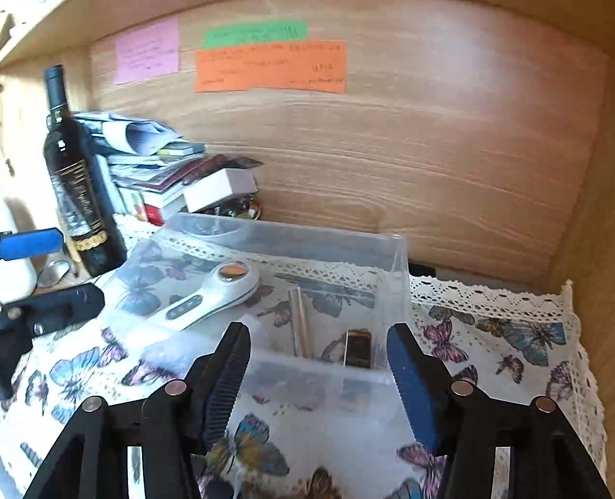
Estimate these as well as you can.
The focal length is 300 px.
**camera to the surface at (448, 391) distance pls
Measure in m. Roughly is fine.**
0.07 metres

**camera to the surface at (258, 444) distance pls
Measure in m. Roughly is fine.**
0.19 metres

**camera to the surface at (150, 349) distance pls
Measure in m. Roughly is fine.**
0.25 metres

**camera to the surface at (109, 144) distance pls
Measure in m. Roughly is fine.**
0.30 metres

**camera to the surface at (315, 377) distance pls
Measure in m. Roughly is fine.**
0.17 metres

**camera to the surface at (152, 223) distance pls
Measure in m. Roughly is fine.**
0.36 metres

